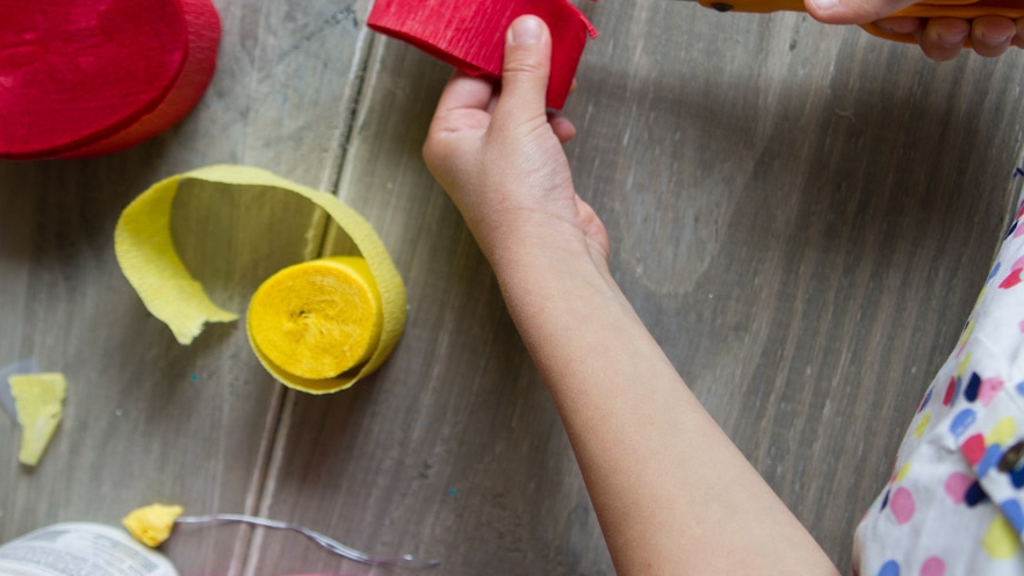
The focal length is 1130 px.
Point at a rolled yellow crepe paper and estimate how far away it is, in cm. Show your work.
Position in the image: (194, 301)
Opposite edges: (115, 235), (403, 307)
Size in pixels = sqrt((403 - 115)^2 + (307 - 235)^2) = 297 px
Physical size: about 10.3 cm
Depth = focal length * physical size / size in pixels = 1130 * 10.3 / 297 = 39.2 cm
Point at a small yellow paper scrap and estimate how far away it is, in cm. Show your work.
Position in the image: (37, 410)
Opposite edges: (30, 466), (42, 372)
Size in pixels = sqrt((42 - 30)^2 + (466 - 372)^2) = 95 px
Physical size: about 3.4 cm
Depth = focal length * physical size / size in pixels = 1130 * 3.4 / 95 = 40.4 cm
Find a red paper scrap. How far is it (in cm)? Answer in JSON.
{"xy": [475, 0], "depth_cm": 36.4}
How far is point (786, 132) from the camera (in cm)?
38.9
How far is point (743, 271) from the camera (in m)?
0.391
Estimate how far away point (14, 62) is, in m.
0.390
